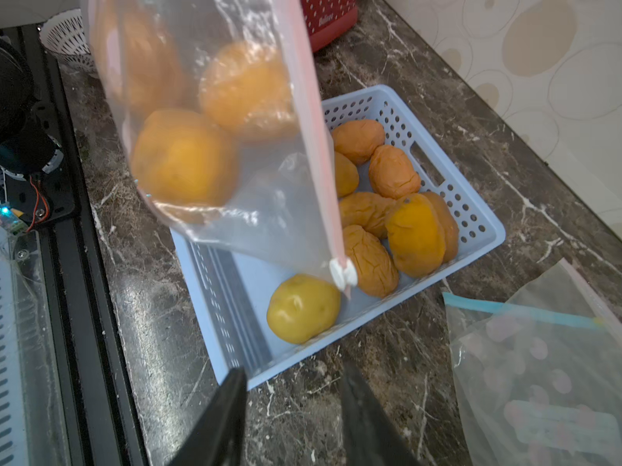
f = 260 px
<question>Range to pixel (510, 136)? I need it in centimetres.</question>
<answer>51.5</answer>
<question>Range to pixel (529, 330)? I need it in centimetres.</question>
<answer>35.7</answer>
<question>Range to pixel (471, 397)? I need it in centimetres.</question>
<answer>31.1</answer>
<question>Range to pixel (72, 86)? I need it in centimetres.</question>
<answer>40.2</answer>
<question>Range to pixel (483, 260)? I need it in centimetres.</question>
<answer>39.6</answer>
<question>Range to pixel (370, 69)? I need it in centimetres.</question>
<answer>53.5</answer>
